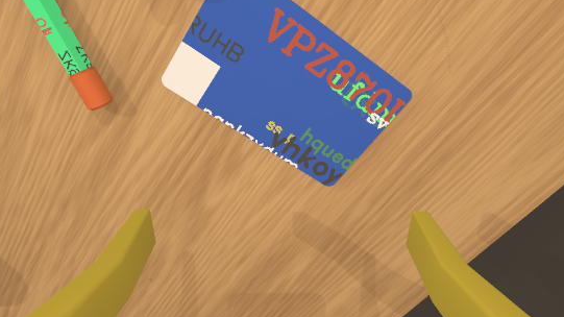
Q1. What's the z-distance of the card located at (283,77) from the camera? Reply in plain English.
A1. Maybe 14.6 cm.

Q2. depth of the point at (299,195) relative to the point at (275,59), how much more
Reply in plain English.
A2. Roughly 3.0 cm.

Q3. Has the point at (222,303) got more than 48 cm of space between it and the camera?
A3. no

Q4. Camera distance of the point at (458,184)? Reply in plain English.
A4. The depth is 17.0 cm.

Q5. Taking 30 cm as the threshold, is the point at (557,303) beyond it from the camera?
A5. yes

Q6. How far away does the point at (486,69) sit from the point where this was shot? Reply in plain English.
A6. I'd estimate 14.6 cm.

